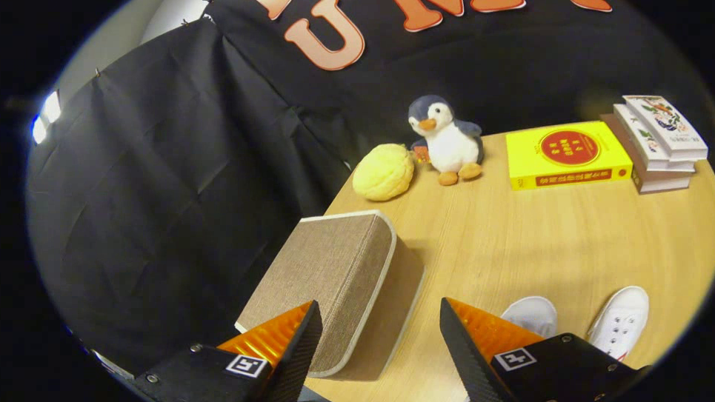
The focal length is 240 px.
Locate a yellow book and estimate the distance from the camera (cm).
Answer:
(567, 154), 33.8 cm

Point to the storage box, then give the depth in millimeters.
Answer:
(331, 284), 271 millimeters

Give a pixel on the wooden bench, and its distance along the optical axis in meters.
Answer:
(561, 240), 0.282 meters

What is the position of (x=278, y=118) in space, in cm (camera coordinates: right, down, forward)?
(-35.6, -41.7, 98.4)

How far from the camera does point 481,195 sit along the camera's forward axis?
460mm

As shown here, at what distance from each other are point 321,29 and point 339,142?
59.1 cm

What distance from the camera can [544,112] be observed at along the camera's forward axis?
1.686 ft

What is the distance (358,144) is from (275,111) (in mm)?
417

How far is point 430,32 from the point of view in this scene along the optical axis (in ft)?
1.66

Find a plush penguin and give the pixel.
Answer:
(446, 140)

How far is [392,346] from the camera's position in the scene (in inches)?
12.17

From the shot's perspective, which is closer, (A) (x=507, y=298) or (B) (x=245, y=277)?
(A) (x=507, y=298)

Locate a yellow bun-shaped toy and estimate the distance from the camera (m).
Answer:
(383, 171), 0.598 m

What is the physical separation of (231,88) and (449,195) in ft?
3.31

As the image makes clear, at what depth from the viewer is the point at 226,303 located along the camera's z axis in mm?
837

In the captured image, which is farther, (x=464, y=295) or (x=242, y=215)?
(x=242, y=215)

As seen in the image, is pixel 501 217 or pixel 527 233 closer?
pixel 527 233

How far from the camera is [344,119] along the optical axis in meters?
0.99

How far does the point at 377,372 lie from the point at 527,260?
30.9 centimetres

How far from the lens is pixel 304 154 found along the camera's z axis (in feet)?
3.51

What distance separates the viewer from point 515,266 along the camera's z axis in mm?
307

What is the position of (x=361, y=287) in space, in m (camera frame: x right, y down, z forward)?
(0.003, 0.118, 0.272)
